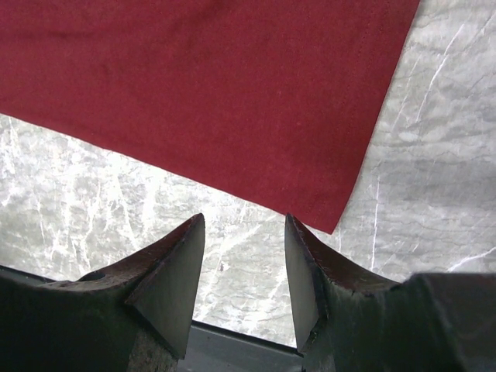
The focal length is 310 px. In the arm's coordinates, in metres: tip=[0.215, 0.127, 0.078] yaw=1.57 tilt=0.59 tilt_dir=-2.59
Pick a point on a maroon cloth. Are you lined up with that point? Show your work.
Maroon cloth: pixel (252, 98)
Going straight down, the gripper lands at: (281, 175)
Gap right in the image ~ -0.020 m
Gap up in the image ~ 0.051 m
Image right, in the arm's axes = (cos(yaw), sin(yaw)) = (cos(1.57), sin(1.57)) = (0.001, 1.000)
Image up, in the arm's axes = (-sin(yaw), cos(yaw)) = (-1.000, 0.001)
Move = gap right * image right + gap up * image up = -0.020 * (0.001, 1.000) + 0.051 * (-1.000, 0.001) = (-0.051, -0.020) m
New position = tip + move = (0.215, 0.127) + (-0.051, -0.020) = (0.164, 0.107) m
Length of the move = sqrt((-0.051)**2 + (-0.020)**2) = 0.055 m
Lined up (within 0.02 m)? 0.055 >= 0.02, so no
